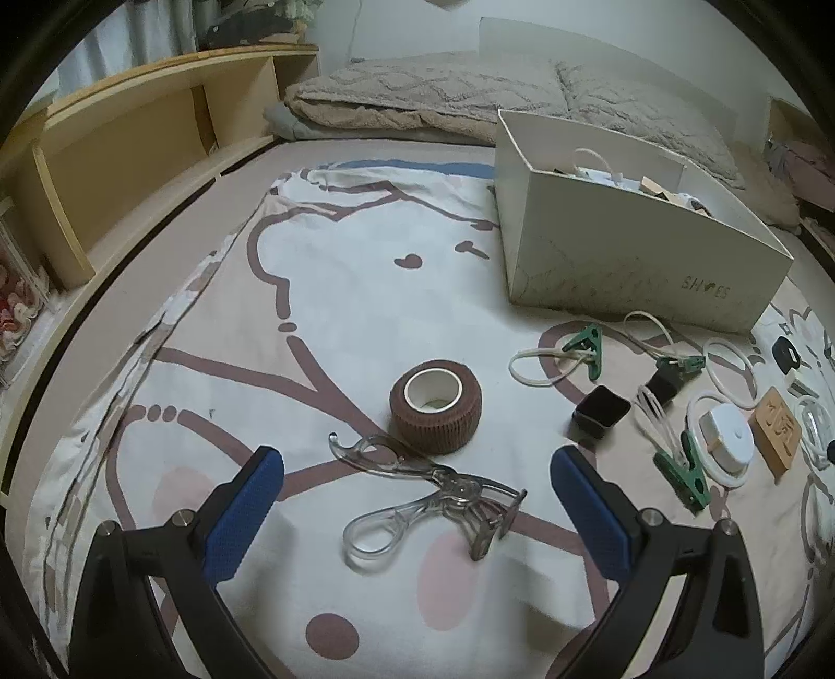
Of the pair the brown tape roll near 436,401 and the white box near 587,246, the one farther out is the white box.
